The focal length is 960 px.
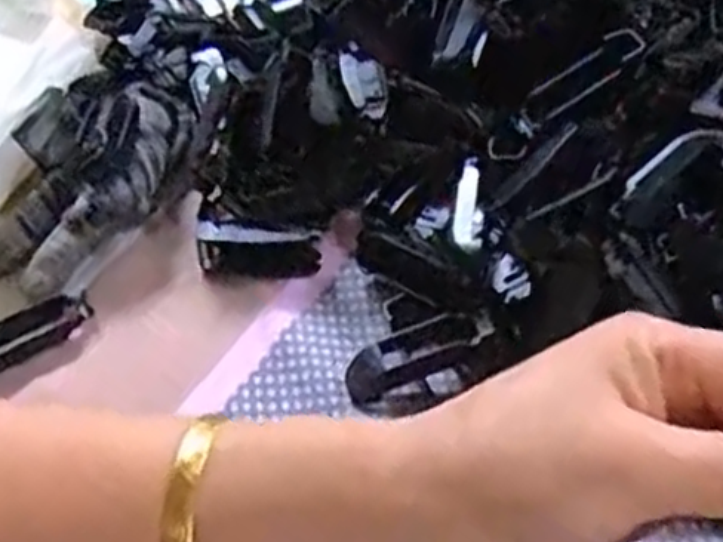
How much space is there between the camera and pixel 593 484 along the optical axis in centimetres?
22.0

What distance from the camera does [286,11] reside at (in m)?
0.436

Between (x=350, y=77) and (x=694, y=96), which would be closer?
(x=694, y=96)

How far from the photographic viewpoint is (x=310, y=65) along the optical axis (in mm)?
412

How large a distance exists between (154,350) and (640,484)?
0.204m

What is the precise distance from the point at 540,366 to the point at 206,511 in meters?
0.094

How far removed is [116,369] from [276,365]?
0.060 m

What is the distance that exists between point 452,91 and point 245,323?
4.96 inches

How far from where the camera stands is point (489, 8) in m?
0.398

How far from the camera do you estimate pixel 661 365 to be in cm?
23.6

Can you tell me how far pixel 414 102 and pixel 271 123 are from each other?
0.198 ft

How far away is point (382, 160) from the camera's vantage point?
394 millimetres

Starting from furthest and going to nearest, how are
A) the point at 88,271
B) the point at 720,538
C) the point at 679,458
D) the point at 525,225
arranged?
the point at 88,271 → the point at 525,225 → the point at 720,538 → the point at 679,458

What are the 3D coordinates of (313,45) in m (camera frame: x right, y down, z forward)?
(-0.021, -0.098, 0.419)

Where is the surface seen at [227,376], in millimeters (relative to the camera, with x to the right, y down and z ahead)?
(-49, 39, 356)

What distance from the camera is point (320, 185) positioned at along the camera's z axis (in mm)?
395

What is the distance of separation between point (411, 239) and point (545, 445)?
167 mm

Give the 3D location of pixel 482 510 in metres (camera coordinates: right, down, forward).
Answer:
(0.029, 0.057, 0.229)

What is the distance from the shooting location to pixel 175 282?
0.384 m

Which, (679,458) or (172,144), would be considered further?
(172,144)

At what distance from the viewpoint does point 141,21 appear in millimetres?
461

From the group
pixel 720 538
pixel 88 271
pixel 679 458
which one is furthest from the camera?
pixel 88 271
